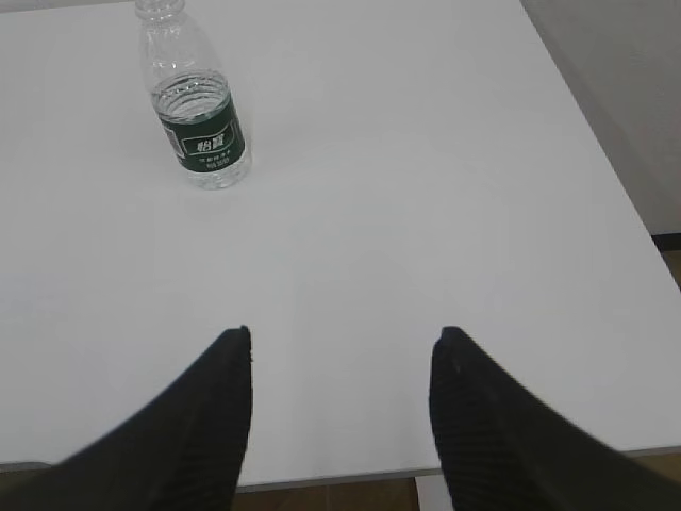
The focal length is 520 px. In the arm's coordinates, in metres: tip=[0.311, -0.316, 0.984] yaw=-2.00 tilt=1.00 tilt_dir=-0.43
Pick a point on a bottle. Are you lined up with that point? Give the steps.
Bottle: pixel (185, 82)
Spot straight below the gripper: (331, 487)
Gap right in the image ≈ -0.108 m
Gap up in the image ≈ 0.272 m
Image right, in the arm's axes = (cos(yaw), sin(yaw)) = (cos(-2.00), sin(-2.00)) = (-0.416, -0.909)
Image up, in the arm's axes = (-sin(yaw), cos(yaw)) = (0.909, -0.416)
Move = gap right × image right + gap up × image up = -0.108 × (-0.416, -0.909) + 0.272 × (0.909, -0.416) = (0.292, -0.015) m
New position = tip + move = (0.311, -0.316) + (0.292, -0.015) = (0.603, -0.331) m
Distance to move = √(0.292² + (-0.015)²) = 0.292 m
Lined up (within 0.02 m)? 0.292 ≥ 0.02, so no
